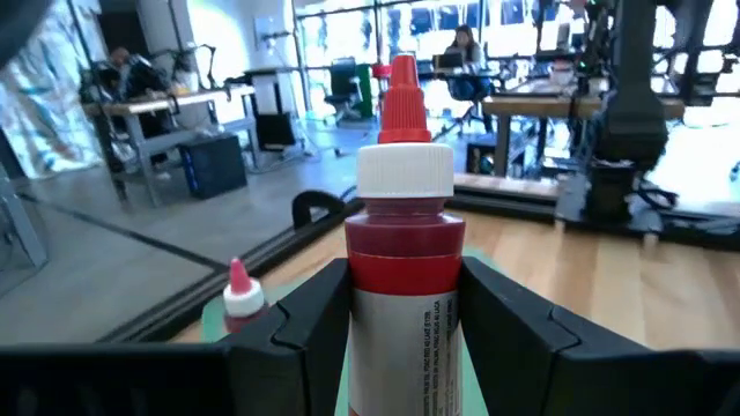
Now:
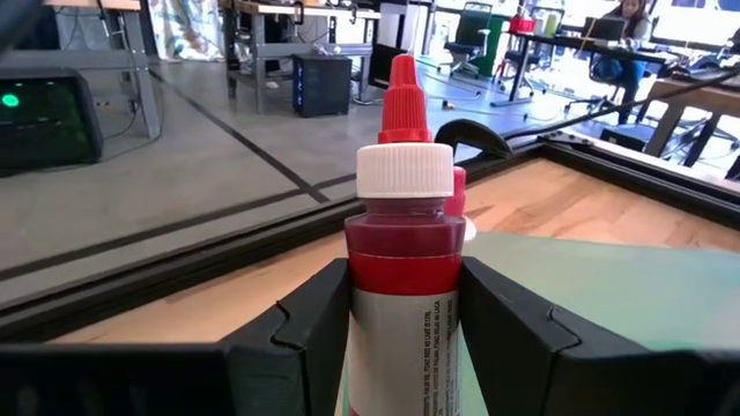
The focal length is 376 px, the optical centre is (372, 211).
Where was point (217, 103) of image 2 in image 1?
[108, 209]
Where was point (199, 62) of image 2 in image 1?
[76, 172]
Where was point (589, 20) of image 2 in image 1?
[434, 57]
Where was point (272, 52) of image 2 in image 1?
[155, 146]
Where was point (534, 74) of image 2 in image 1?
hidden
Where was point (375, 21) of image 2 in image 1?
[250, 95]
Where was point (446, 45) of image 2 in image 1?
[326, 99]
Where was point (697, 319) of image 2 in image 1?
hidden
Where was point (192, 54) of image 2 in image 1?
[66, 165]
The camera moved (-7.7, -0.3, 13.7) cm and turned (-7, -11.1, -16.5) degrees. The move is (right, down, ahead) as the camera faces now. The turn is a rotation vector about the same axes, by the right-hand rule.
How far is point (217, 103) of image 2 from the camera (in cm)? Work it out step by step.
Match in image 1: (108, 209)
Lens distortion: small
Corrected for the turn = (108, 209) rotated by (7, 11.1, 16.5) degrees = (217, 107)
Parallax in y = 107 − 103 = 4 px, too small to triangulate
Depth ≈ 325.3 cm
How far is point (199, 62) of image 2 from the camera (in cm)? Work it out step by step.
Match in image 1: (76, 172)
Lens distortion: small
Corrected for the turn = (76, 172) rotated by (7, 11.1, 16.5) degrees = (198, 66)
Parallax in y = 66 − 62 = 4 px, too small to triangulate
Depth ≈ 450.2 cm
